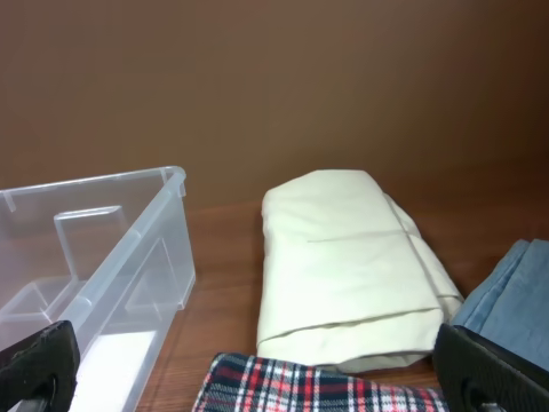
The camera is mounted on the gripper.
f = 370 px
How far do I shift left or right to line up with the cream cloth at pixel column 361, row 296? Write numbers in words. right: eight centimetres
How far is the cream cloth at pixel column 361, row 296 from me, looking through this camera? Write numbers in words. thirty-two centimetres
